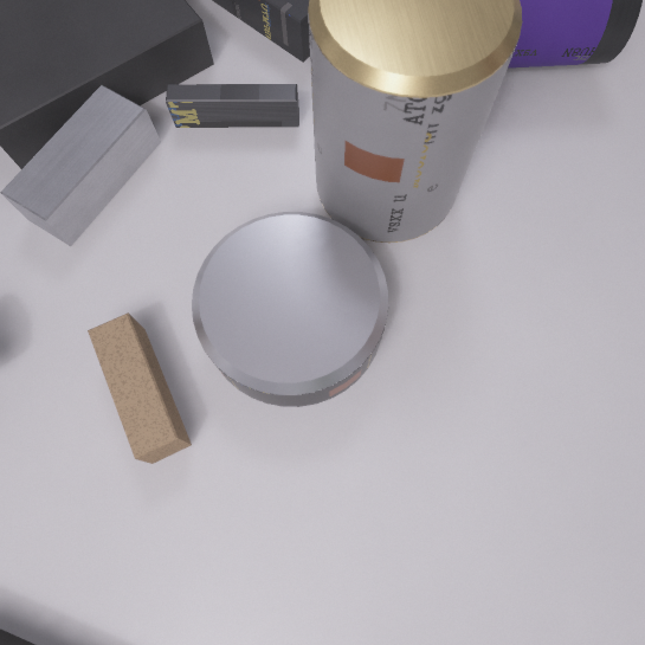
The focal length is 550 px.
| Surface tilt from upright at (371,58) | 89 degrees |
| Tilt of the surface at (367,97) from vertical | 0 degrees |
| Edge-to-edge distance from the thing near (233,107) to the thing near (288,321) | 7.1 centimetres |
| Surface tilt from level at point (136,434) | 0 degrees |
